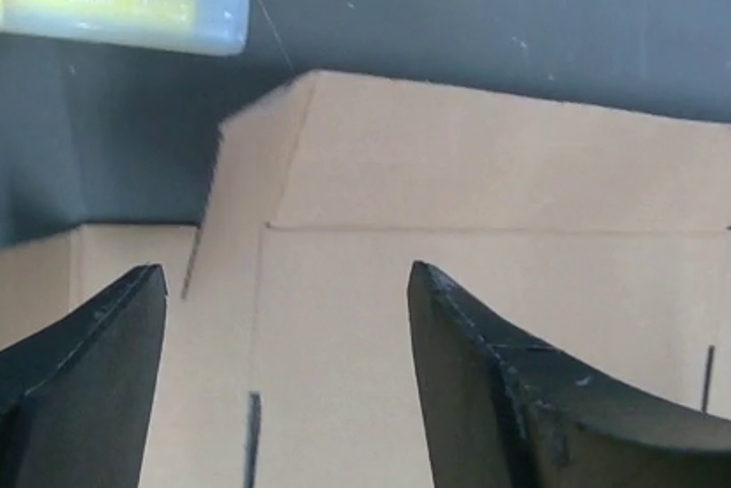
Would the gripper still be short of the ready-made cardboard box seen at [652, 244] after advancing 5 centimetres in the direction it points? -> yep
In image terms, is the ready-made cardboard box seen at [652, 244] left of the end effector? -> nope
